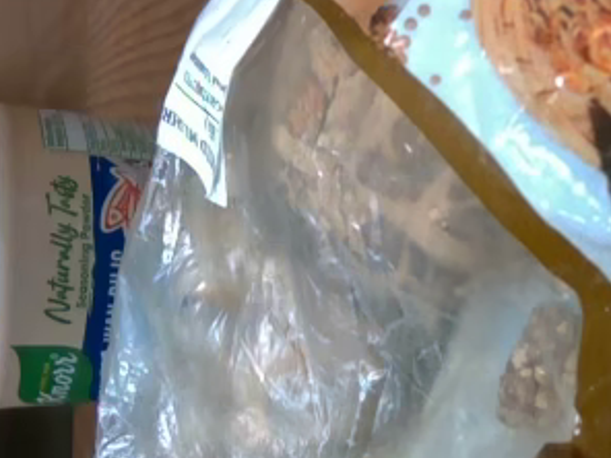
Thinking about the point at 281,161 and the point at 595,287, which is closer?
the point at 595,287

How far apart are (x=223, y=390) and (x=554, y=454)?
0.259ft

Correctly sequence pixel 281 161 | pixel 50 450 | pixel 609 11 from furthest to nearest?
pixel 50 450, pixel 281 161, pixel 609 11

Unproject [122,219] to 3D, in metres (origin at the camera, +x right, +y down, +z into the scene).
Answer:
(-0.041, -0.002, 0.164)

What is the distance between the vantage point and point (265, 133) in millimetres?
132

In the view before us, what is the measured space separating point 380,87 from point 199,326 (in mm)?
71

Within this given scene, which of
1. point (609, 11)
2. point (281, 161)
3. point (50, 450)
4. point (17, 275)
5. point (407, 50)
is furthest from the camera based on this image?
point (50, 450)

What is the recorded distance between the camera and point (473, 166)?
90 millimetres

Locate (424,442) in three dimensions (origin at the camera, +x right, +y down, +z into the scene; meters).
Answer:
(0.018, 0.032, 0.098)

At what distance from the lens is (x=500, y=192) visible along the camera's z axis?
0.09m

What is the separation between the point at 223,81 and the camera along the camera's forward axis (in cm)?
13.9

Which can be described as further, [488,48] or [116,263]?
[116,263]

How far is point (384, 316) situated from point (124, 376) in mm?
79

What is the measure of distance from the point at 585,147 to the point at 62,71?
43.6 centimetres

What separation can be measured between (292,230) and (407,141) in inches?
1.37

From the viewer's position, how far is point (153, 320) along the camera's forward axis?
0.524 ft

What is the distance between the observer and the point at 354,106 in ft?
0.37

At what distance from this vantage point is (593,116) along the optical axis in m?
0.07

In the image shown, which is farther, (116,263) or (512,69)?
(116,263)

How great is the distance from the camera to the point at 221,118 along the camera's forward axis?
14.1 cm

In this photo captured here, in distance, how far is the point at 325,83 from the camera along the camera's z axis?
0.12 m

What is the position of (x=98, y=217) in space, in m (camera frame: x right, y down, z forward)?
(-0.046, -0.002, 0.161)

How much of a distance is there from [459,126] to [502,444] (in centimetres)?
4.4
